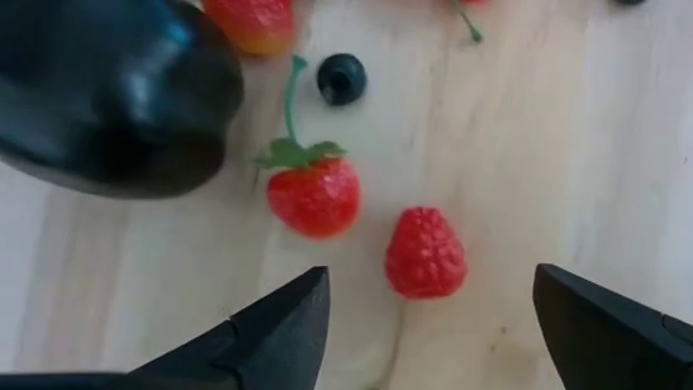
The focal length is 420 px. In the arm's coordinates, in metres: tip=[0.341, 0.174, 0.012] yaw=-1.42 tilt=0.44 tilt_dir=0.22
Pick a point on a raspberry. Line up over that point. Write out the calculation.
Raspberry: at (425, 251)
Going straight down, the gripper lands at: (441, 286)
Offset right in the image ≈ -0.005 m
Offset up in the image ≈ 0.010 m
Image right, in the arm's axes = (cos(yaw), sin(yaw)) = (cos(-1.42), sin(-1.42)) = (0.150, -0.989)
Image up, in the arm's axes = (-sin(yaw), cos(yaw)) = (0.989, 0.150)
Move = offset right · image right + offset up · image up = -0.005 · (0.150, -0.989) + 0.010 · (0.989, 0.150) = (0.009, 0.006) m
Goal = tip + move = (0.341, 0.174) + (0.009, 0.006) = (0.350, 0.180) m
Length of the move = √(0.009² + 0.006²) = 0.011 m
Already lined up (within 0.02 m)? 0.011 < 0.02, so yes
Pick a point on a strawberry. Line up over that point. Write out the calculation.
Strawberry: at (313, 193)
Going straight down, the gripper lands at: (441, 286)
Offset right in the image ≈ -0.036 m
Offset up in the image ≈ 0.027 m
Image right, in the arm's axes = (cos(yaw), sin(yaw)) = (cos(-1.42), sin(-1.42)) = (0.150, -0.989)
Image up, in the arm's axes = (-sin(yaw), cos(yaw)) = (0.989, 0.150)
Move = offset right · image right + offset up · image up = -0.036 · (0.150, -0.989) + 0.027 · (0.989, 0.150) = (0.021, 0.040) m
Goal = tip + move = (0.341, 0.174) + (0.021, 0.040) = (0.362, 0.214) m
Length of the move = √(0.021² + 0.040²) = 0.045 m
Already lined up (within 0.02 m)? 0.045 ≥ 0.02, so no
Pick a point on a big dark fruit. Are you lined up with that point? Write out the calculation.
Big dark fruit: at (115, 86)
Going straight down, the gripper lands at: (441, 286)
Offset right in the image ≈ -0.071 m
Offset up in the image ≈ 0.044 m
Image right, in the arm's axes = (cos(yaw), sin(yaw)) = (cos(-1.42), sin(-1.42)) = (0.150, -0.989)
Image up, in the arm's axes = (-sin(yaw), cos(yaw)) = (0.989, 0.150)
Move = offset right · image right + offset up · image up = -0.071 · (0.150, -0.989) + 0.044 · (0.989, 0.150) = (0.033, 0.077) m
Goal = tip + move = (0.341, 0.174) + (0.033, 0.077) = (0.374, 0.251) m
Length of the move = √(0.033² + 0.077²) = 0.084 m
Lined up (within 0.02 m)? 0.084 ≥ 0.02, so no
